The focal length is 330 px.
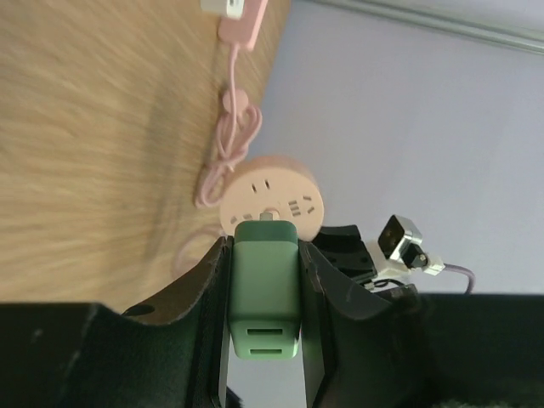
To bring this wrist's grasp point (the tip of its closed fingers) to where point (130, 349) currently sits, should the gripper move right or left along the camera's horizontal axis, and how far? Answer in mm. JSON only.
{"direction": "left", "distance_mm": 17}

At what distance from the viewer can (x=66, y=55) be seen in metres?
0.21

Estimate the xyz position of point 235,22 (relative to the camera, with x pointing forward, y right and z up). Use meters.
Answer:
(0.397, -0.044, 0.220)

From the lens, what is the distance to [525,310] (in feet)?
0.11

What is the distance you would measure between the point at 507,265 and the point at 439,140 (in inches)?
11.50

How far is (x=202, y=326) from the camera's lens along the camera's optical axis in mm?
80

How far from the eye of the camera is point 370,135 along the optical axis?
0.70 m

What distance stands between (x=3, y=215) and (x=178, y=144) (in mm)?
215

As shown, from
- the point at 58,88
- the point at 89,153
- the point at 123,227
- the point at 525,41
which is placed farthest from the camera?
the point at 525,41

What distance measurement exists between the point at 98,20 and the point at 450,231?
0.70 m

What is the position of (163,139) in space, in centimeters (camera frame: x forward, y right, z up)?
(36.0, -11.8, 7.1)

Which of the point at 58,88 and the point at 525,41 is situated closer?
the point at 58,88

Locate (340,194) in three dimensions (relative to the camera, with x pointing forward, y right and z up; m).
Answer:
(0.717, 0.145, 0.025)

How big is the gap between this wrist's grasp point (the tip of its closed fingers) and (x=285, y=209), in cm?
16.1

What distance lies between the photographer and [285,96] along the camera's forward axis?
727 mm

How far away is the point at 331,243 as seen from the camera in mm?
371

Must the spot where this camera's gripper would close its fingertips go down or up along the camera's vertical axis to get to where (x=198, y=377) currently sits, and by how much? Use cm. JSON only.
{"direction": "down", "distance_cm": 2.1}

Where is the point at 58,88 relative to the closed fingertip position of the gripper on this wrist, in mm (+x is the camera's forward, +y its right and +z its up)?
(63, -135, 94)

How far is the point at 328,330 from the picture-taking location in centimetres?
7.5

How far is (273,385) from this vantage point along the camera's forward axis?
755 millimetres

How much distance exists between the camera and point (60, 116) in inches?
8.72

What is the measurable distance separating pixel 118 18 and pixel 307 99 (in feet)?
1.71

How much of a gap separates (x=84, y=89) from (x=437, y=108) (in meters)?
0.66

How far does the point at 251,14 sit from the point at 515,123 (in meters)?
0.58

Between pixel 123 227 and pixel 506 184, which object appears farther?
pixel 506 184

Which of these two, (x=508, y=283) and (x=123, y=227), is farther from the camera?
(x=508, y=283)

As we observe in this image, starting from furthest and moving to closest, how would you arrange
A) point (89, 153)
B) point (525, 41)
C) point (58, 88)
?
point (525, 41) → point (89, 153) → point (58, 88)
